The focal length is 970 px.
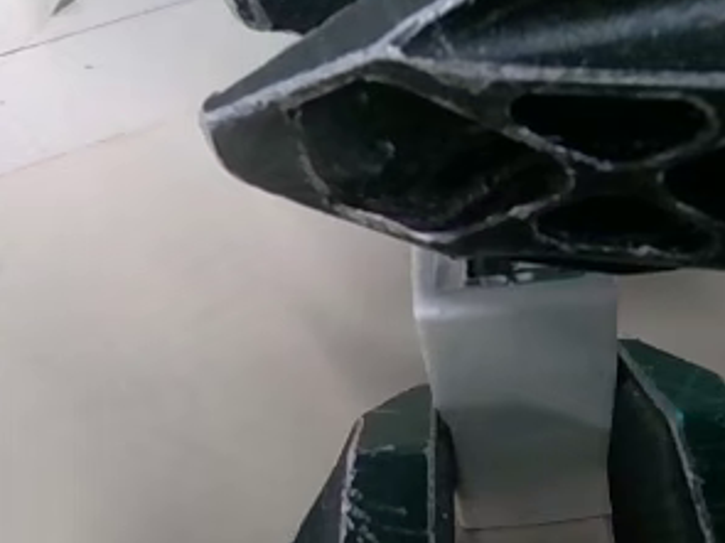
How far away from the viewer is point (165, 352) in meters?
0.127

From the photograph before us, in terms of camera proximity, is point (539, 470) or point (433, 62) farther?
point (539, 470)

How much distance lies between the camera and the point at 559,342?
0.269 feet

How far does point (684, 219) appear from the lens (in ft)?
0.209

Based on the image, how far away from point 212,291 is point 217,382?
0.72 inches

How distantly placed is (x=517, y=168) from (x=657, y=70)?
1.2cm

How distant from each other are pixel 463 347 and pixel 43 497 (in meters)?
0.058

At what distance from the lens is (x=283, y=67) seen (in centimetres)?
6.9

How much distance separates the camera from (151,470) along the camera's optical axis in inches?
4.44

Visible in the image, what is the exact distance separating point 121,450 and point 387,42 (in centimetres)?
7.1

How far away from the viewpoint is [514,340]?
8.2 cm

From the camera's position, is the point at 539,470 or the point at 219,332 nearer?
the point at 539,470

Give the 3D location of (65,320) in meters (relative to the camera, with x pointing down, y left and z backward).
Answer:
(0.007, 0.041, -0.137)

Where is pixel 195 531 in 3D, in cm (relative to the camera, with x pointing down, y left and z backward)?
(2.8, 1.8, -10.5)

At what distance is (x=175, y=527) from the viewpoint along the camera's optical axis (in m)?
0.106

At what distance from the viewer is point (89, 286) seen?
142 mm

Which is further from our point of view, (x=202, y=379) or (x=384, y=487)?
(x=202, y=379)

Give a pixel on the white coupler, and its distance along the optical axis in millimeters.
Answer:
[512,404], 87 millimeters
